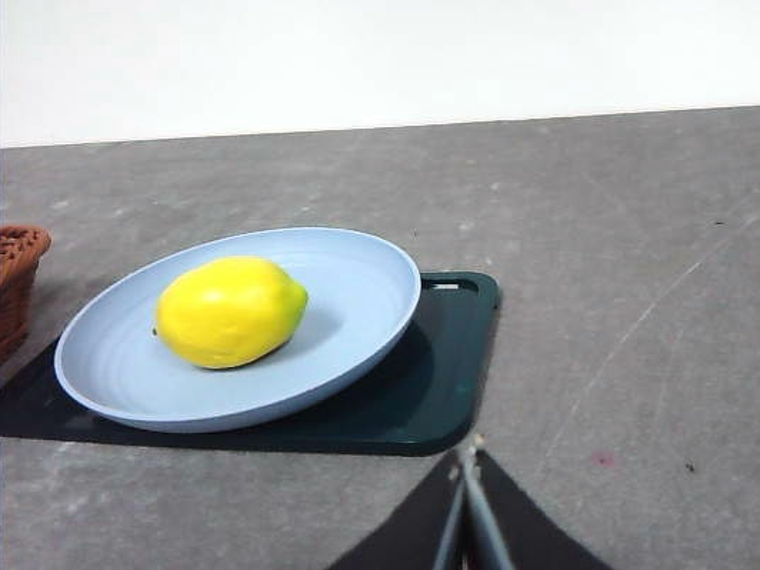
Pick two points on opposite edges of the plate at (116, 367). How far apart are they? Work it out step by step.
Actual size: about 18.9 cm
Edges: (59, 382), (419, 279)
Size in the image = sqrt((419 - 59)^2 + (382 - 279)^2) = 374 px
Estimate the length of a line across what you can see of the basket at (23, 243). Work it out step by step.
Actual size: about 7.7 cm
Edges: (18, 347), (25, 226)
Size in the image = sqrt((25 - 18)^2 + (347 - 226)^2) = 121 px
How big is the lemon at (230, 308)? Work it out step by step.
Actual size: about 6.8 cm
Edges: (182, 357), (275, 264)
Size in the image = sqrt((275 - 182)^2 + (357 - 264)^2) = 132 px
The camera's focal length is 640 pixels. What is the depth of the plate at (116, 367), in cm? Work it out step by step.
Depth = focal length * actual size / size in the image = 640 * 18.9 / 374 = 32.3 cm
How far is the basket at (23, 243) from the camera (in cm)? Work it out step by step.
Depth = focal length * actual size / size in the image = 640 * 7.7 / 121 = 40.7 cm
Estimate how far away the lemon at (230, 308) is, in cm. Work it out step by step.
Depth = focal length * actual size / size in the image = 640 * 6.8 / 132 = 33.0 cm
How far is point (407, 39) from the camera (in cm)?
69.2
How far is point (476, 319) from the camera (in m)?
0.380
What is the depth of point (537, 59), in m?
0.688
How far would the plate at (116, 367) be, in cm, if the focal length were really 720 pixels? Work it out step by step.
Depth = focal length * actual size / size in the image = 720 * 18.9 / 374 = 36.4 cm
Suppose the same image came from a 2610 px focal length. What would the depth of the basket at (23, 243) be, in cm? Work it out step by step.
Depth = focal length * actual size / size in the image = 2610 * 7.7 / 121 = 166.1 cm
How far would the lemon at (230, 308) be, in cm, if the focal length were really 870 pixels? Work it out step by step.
Depth = focal length * actual size / size in the image = 870 * 6.8 / 132 = 44.8 cm
